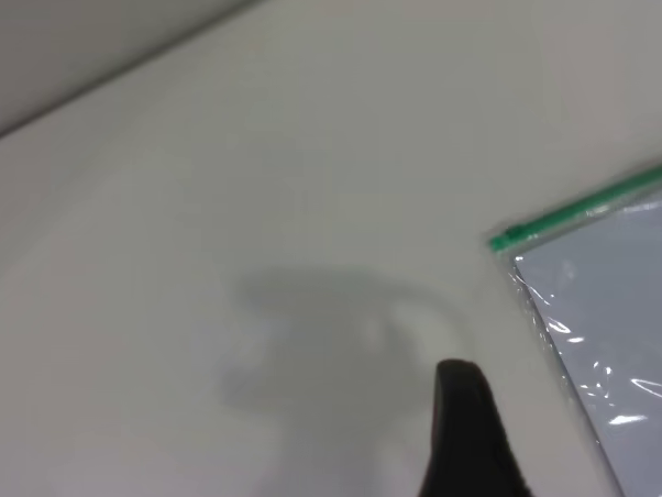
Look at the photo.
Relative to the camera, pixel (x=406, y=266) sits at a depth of 48.0 cm.
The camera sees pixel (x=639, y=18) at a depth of 47.9 cm.
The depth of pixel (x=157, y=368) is 48.2 cm.
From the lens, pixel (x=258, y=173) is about 48.9 cm away.
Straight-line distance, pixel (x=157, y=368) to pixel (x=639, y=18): 42.2 cm.
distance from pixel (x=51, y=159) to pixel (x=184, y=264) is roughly 12.4 cm
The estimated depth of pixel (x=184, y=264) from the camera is 48.7 cm.
